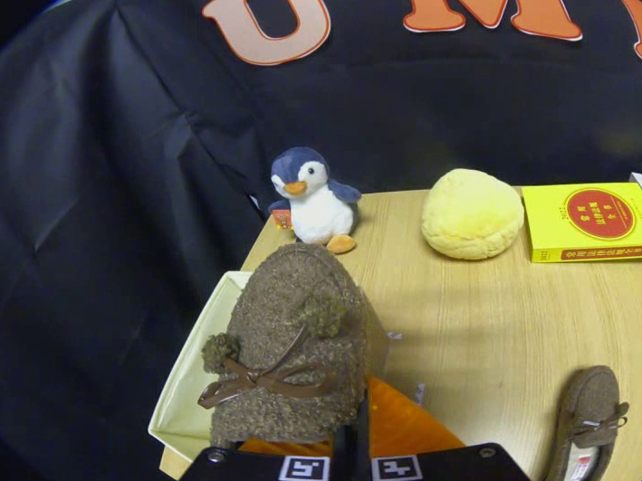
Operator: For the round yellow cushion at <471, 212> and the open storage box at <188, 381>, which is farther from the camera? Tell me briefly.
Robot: The round yellow cushion, by depth.
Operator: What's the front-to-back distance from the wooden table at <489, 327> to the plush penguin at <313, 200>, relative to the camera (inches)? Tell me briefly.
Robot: About 6.7 inches.
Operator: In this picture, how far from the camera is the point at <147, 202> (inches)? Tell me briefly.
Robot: 30.7 inches or so.
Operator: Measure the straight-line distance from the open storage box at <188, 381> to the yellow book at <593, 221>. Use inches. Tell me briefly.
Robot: The distance is about 25.3 inches.
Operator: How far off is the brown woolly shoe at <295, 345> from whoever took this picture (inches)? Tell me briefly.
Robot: Approximately 4.6 inches.
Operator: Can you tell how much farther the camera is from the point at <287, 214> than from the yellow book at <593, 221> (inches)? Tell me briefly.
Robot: Estimated 9.4 inches.
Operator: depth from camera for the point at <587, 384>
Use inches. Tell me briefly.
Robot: Estimated at 7.5 inches.
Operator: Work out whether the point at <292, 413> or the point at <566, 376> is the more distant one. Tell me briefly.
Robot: The point at <566, 376> is the more distant one.
